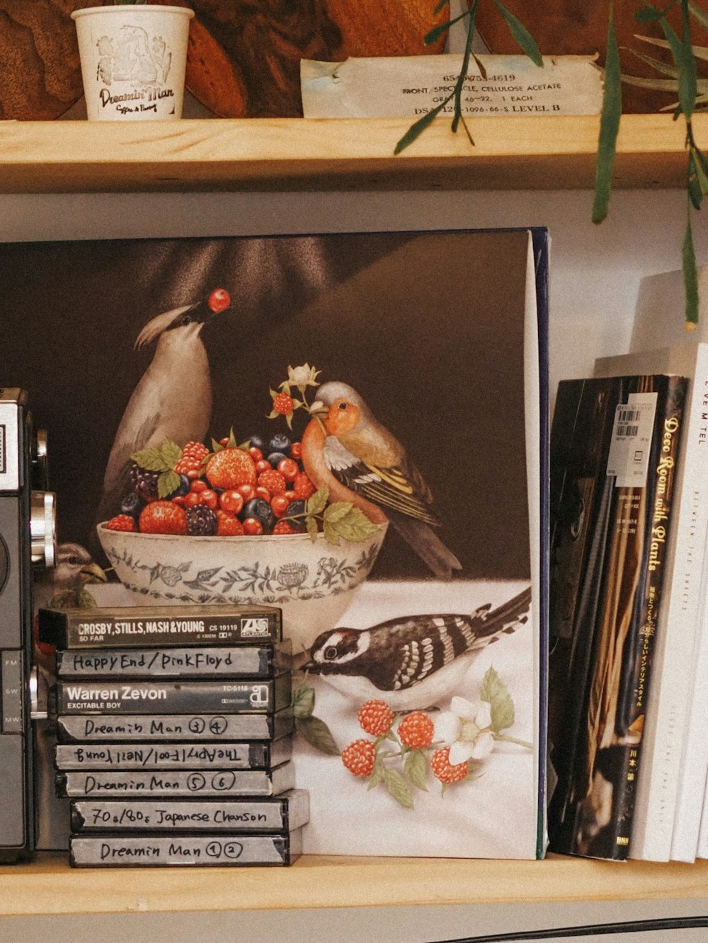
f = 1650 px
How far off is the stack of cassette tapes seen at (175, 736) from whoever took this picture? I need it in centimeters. 76.7 centimeters
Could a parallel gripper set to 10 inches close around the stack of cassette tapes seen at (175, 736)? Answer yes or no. Yes
